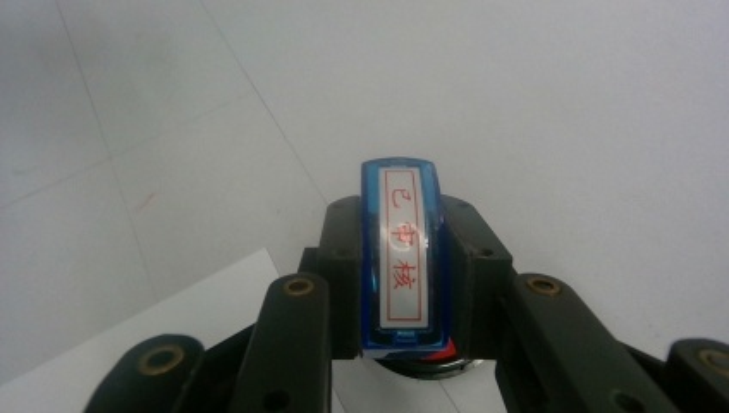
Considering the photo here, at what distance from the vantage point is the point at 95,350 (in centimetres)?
16.4

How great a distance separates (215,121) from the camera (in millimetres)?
220

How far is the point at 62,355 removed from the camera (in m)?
0.164

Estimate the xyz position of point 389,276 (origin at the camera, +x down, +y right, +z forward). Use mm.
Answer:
(14, 5, 75)

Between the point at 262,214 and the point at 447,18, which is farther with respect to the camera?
the point at 447,18

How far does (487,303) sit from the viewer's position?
70 mm

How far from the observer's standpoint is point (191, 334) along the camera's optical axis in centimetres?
16.5

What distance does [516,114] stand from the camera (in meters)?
0.210

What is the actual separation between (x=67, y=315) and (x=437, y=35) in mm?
256

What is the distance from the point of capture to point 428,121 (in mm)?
211

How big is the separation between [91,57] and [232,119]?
121 mm

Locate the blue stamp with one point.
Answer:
(404, 258)

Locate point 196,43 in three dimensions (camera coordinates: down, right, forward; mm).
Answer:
(-110, -112, 251)

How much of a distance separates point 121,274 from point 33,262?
48 mm

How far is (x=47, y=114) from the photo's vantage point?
23.0 centimetres

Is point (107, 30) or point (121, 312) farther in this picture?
point (107, 30)

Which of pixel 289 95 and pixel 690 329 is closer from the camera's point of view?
pixel 690 329

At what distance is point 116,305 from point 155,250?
0.030m
